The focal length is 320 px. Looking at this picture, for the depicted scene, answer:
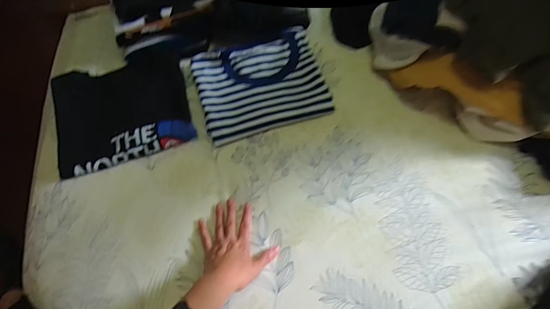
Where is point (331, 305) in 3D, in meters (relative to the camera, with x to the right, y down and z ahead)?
(0.091, 0.244, 0.512)

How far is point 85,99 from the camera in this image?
72.3 centimetres

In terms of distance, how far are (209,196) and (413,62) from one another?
19.84 inches

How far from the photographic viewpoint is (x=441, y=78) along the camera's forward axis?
25.14 inches

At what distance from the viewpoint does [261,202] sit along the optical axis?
1.983 feet

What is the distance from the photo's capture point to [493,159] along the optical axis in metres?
0.63

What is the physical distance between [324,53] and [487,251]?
53.7 centimetres

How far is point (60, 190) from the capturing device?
25.23 inches

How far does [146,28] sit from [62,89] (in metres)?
0.23

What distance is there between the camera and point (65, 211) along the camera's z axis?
2.041ft

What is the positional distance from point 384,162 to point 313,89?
223 millimetres

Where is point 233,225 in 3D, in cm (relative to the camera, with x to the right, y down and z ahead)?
(-7.5, 12.9, 57.7)

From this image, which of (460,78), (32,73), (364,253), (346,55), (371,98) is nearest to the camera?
(364,253)

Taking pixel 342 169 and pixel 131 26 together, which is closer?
pixel 342 169

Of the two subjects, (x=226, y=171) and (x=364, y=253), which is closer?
(x=364, y=253)

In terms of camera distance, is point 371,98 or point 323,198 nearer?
point 323,198

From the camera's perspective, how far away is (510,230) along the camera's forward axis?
561 millimetres

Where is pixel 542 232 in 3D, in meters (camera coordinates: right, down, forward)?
(0.469, 0.136, 0.556)

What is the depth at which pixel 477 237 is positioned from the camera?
55.2 cm

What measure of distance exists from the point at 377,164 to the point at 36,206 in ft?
2.27

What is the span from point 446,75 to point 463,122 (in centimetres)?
10.4

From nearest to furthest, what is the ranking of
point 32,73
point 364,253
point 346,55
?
point 364,253
point 346,55
point 32,73

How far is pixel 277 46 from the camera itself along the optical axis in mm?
789
